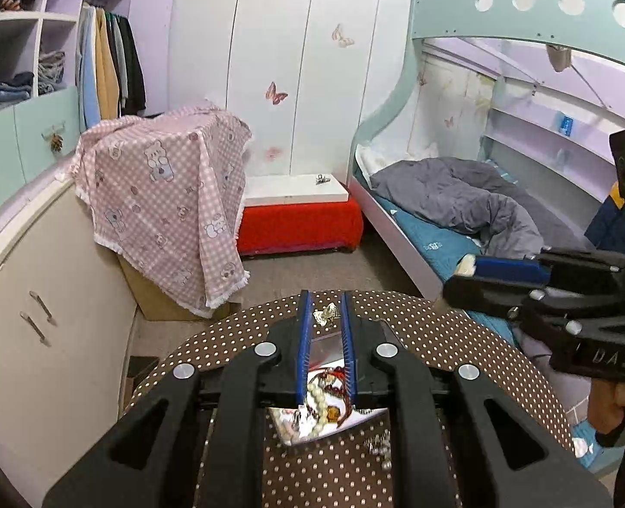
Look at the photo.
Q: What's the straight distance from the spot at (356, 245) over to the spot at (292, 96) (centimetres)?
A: I'd say 94.0 centimetres.
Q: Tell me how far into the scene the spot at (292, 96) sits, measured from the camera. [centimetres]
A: I'd estimate 128.1 centimetres.
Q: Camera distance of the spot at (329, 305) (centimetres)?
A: Close to 36.8 centimetres.
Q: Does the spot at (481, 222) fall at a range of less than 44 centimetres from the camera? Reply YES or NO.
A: NO
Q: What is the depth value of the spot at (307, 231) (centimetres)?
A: 142.4 centimetres from the camera.
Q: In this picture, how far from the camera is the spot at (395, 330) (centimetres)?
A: About 33.7 centimetres.
